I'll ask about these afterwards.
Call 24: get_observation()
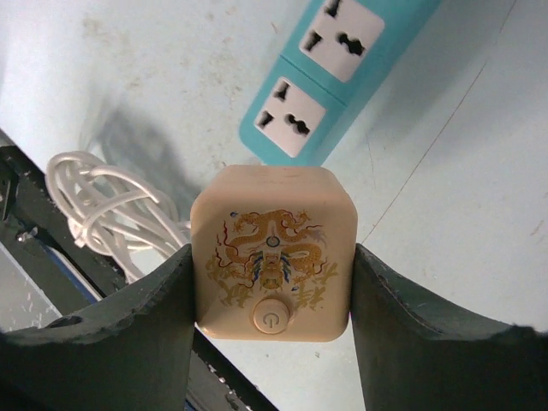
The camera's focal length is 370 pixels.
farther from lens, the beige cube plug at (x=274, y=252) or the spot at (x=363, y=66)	spot at (x=363, y=66)
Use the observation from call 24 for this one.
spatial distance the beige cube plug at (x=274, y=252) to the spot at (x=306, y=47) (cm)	12.4
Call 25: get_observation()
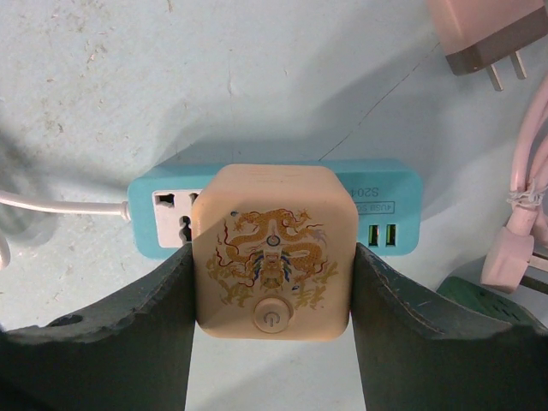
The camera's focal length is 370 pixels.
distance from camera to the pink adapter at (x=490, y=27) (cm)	17.1
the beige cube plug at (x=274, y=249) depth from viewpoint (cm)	12.3
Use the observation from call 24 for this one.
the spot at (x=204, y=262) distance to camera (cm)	12.4
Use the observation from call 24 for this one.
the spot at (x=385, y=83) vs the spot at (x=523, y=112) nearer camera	spot at (x=523, y=112)
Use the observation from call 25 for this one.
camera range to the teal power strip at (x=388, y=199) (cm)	19.4
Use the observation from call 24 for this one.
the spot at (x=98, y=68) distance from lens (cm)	31.4
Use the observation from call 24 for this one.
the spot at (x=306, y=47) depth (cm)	19.5
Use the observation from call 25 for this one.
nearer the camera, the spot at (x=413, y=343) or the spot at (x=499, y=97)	spot at (x=413, y=343)
